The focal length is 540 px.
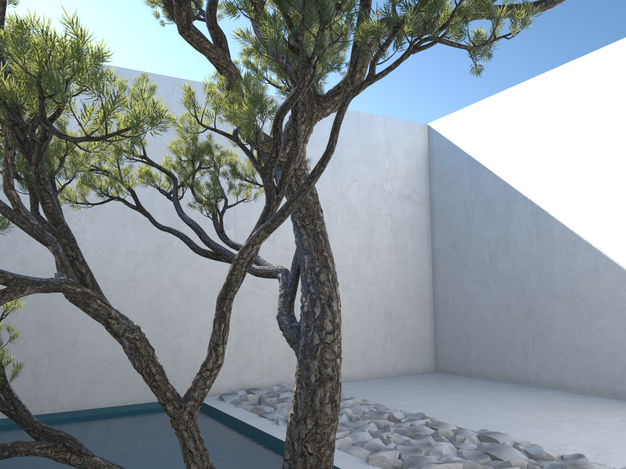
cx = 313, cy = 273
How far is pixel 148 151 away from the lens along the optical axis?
4514 millimetres

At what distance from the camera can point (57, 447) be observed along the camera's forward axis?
5.18ft

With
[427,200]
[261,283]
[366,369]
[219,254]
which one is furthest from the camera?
[427,200]

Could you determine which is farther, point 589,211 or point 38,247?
point 589,211

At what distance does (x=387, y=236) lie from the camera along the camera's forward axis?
570 cm

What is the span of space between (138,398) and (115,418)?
1.11ft

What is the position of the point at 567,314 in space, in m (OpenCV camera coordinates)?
(2.13, 0.34, 4.54)

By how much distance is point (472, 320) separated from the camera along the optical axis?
5.45 meters

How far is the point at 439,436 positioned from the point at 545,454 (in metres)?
0.57

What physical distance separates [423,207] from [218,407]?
3.19 metres

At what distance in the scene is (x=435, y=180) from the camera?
234 inches

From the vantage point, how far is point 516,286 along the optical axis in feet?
16.3

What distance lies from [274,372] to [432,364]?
191 centimetres

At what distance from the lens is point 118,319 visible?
1.33 metres

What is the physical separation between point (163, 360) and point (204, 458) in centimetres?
304

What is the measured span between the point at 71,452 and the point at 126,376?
289cm

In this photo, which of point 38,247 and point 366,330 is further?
point 366,330

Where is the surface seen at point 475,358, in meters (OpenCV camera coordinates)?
(1.63, 0.85, 5.42)

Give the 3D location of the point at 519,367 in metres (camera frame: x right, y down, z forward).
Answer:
(1.89, 0.86, 4.95)

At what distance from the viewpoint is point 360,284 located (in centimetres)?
550

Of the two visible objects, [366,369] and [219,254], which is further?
[366,369]

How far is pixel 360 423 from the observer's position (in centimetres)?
343

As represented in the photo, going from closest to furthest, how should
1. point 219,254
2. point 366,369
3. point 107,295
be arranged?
point 219,254
point 107,295
point 366,369
